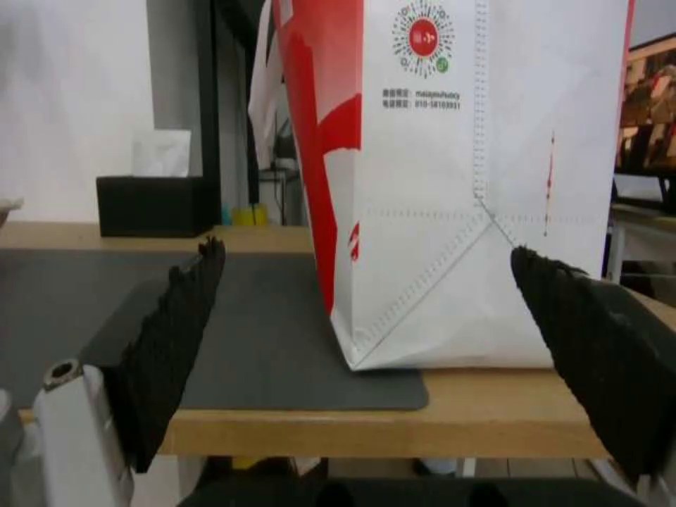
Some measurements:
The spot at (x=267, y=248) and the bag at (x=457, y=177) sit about 17.7 inches from each other.
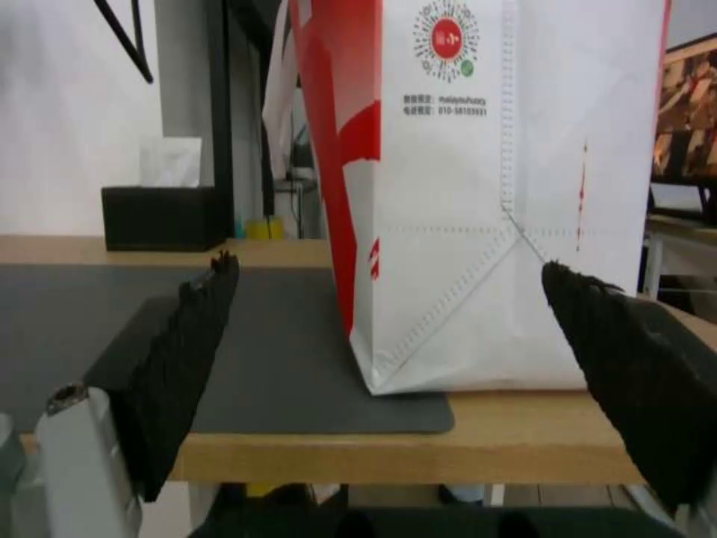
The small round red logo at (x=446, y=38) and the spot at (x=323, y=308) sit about 11.1 inches from each other.
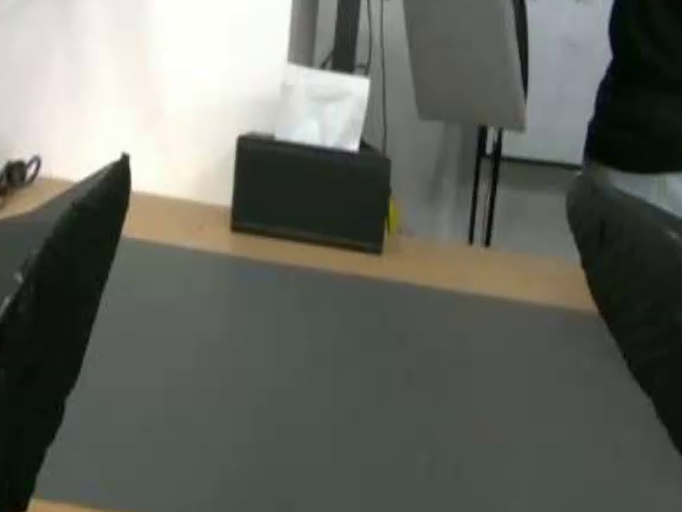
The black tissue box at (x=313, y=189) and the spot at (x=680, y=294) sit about 24.8 inches from each other.
